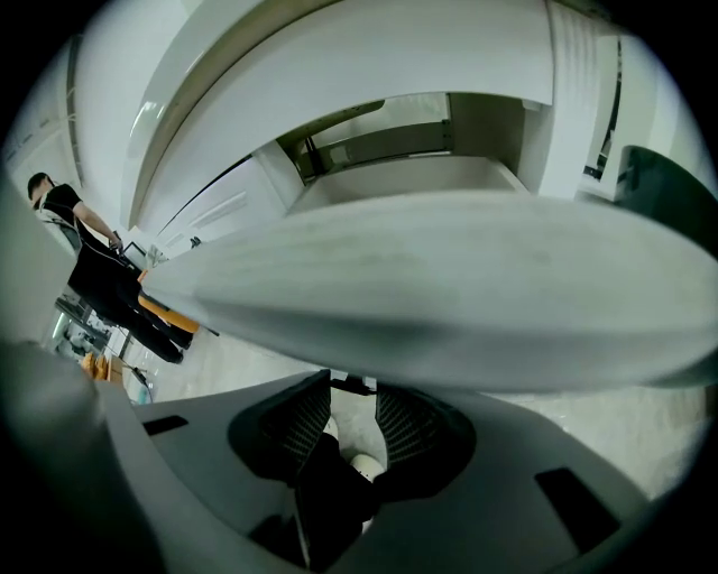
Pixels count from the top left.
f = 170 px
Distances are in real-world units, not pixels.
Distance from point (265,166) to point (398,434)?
about 10.7 inches
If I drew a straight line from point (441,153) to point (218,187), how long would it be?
about 21.9 inches
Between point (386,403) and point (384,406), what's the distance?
about 0.2 inches
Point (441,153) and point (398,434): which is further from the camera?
point (441,153)
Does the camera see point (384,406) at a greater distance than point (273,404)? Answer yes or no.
yes
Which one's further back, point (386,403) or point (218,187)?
point (218,187)
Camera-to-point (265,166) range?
about 6.2 inches
